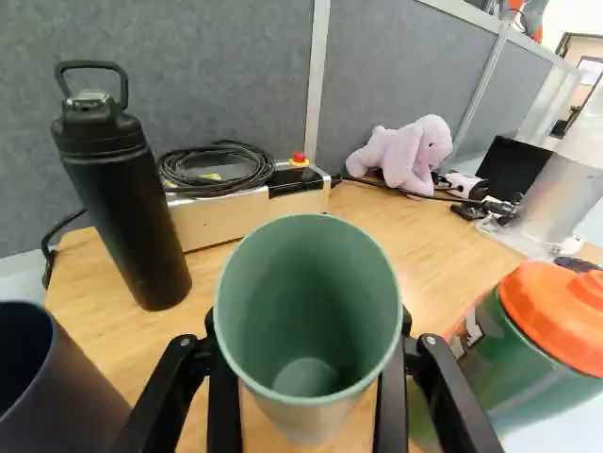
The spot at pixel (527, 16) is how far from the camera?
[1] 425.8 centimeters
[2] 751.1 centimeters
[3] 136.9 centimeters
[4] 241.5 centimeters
[3] 136.9 centimeters
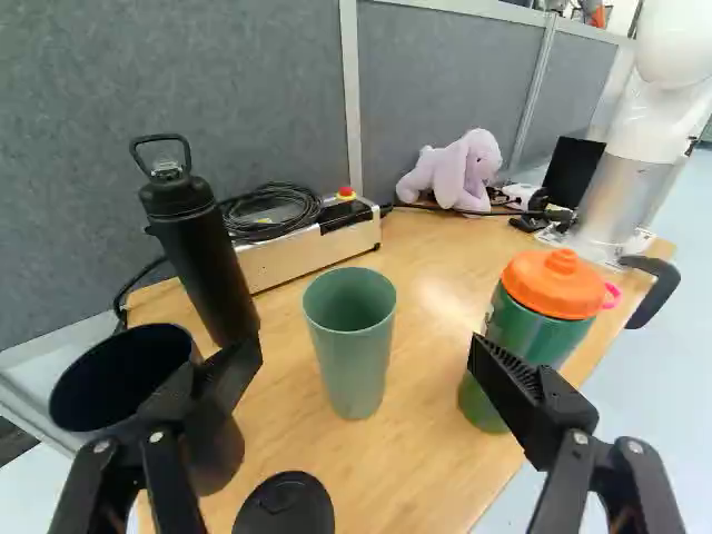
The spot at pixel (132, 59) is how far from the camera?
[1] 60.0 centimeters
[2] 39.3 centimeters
[2] 39.3 centimeters
